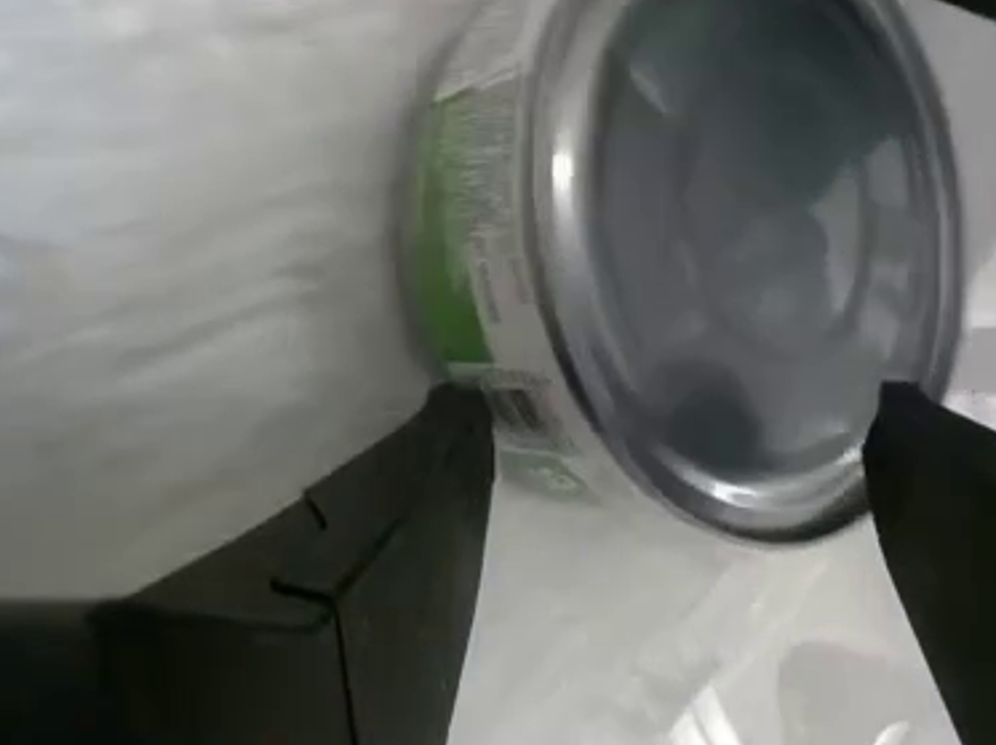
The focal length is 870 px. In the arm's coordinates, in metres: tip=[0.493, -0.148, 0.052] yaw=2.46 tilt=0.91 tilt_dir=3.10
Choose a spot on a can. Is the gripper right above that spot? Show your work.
Can: at (679, 244)
Where the gripper would land: (675, 431)
Offset right in the picture: about 0.000 m
Offset up in the picture: about 0.024 m
Picture right, in the arm's axes = (cos(yaw), sin(yaw)) = (cos(2.46), sin(2.46)) = (-0.777, 0.630)
Picture up, in the arm's axes = (-sin(yaw), cos(yaw)) = (-0.630, -0.777)
Move = offset right * picture right + offset up * picture up = 0.000 * (-0.777, 0.630) + 0.024 * (-0.630, -0.777) = (-0.015, -0.019) m
New position = tip + move = (0.493, -0.148) + (-0.015, -0.019) = (0.478, -0.167) m
Length of the move = sqrt((-0.015)^2 + (-0.019)^2) = 0.024 m
Lined up (within 0.02 m)? 0.024 >= 0.02, so no
